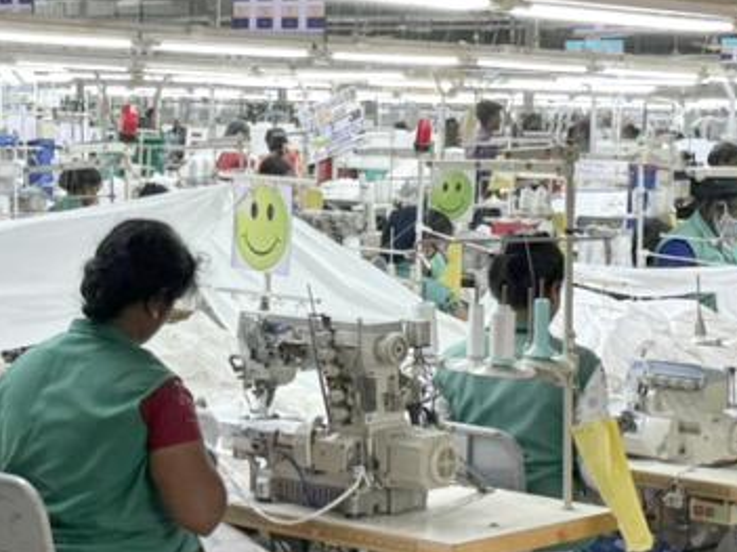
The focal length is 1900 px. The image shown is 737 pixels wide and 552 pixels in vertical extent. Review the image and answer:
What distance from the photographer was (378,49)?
40.7 feet

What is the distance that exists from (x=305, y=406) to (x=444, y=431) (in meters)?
1.16

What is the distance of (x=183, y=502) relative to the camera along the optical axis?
362 cm

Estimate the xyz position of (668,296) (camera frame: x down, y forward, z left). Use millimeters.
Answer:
(82, 7400, -1151)

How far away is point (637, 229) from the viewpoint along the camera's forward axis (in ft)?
27.2

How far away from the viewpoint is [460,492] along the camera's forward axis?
4.35 m

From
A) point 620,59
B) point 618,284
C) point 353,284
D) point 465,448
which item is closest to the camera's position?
point 465,448

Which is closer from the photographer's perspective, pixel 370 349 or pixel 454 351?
pixel 370 349

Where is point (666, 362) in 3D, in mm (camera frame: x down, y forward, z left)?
(223, 4965, -768)

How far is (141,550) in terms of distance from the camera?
3.68 metres

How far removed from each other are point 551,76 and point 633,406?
11896 millimetres

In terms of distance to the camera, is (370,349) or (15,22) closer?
(370,349)

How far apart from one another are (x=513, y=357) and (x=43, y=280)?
5.06 feet

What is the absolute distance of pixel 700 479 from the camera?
15.5 feet

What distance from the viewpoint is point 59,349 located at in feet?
12.3

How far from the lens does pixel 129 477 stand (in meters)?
3.65

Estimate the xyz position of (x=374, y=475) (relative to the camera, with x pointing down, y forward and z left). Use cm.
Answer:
(43, 406, -1)

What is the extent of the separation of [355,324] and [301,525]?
0.46 metres

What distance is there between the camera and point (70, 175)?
10.7 m

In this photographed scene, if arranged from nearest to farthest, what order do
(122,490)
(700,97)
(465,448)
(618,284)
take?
1. (122,490)
2. (465,448)
3. (618,284)
4. (700,97)

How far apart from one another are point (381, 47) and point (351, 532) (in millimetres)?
8674

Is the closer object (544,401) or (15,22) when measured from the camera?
(544,401)

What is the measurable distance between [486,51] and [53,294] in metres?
8.44
